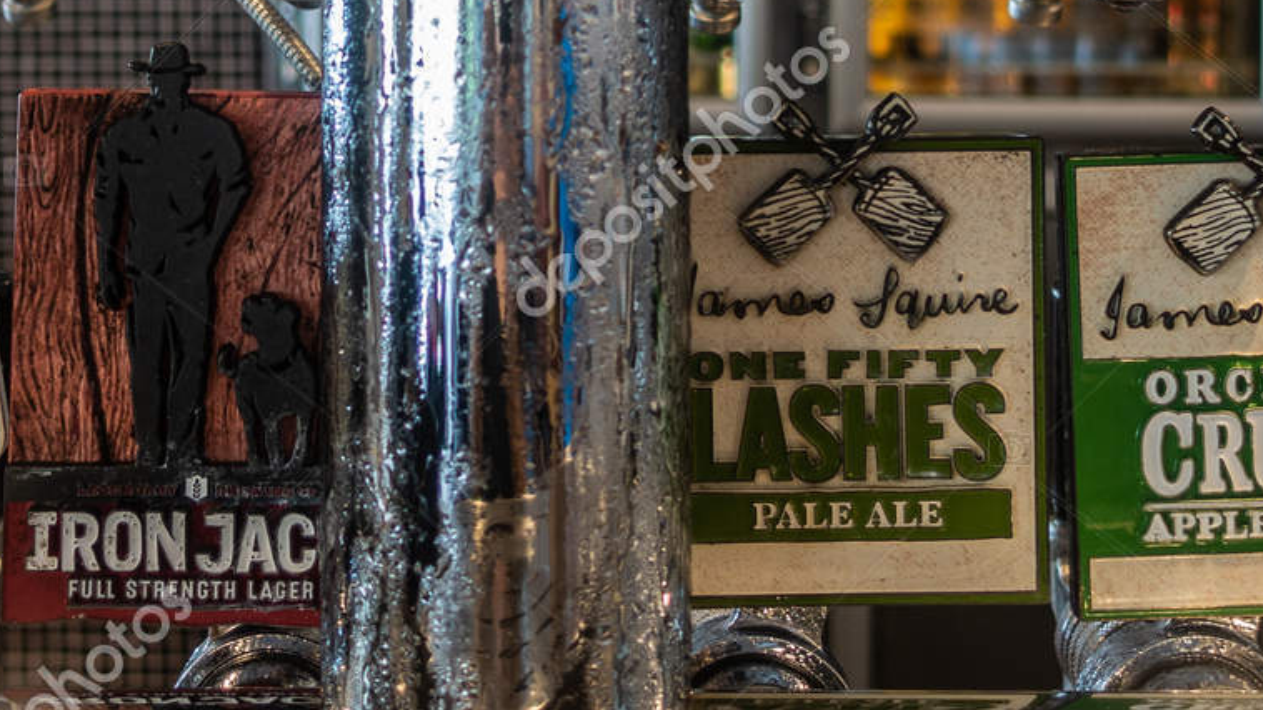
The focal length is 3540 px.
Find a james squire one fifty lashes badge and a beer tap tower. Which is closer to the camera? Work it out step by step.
James squire one fifty lashes badge: pixel (865, 367), depth ≈ 91.3 cm
Beer tap tower: pixel (512, 424), depth ≈ 79.8 cm
Compare the depths: 79.8 < 91.3
Answer: beer tap tower
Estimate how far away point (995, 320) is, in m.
0.921
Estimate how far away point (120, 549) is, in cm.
92.8
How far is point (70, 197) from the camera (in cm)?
91.2
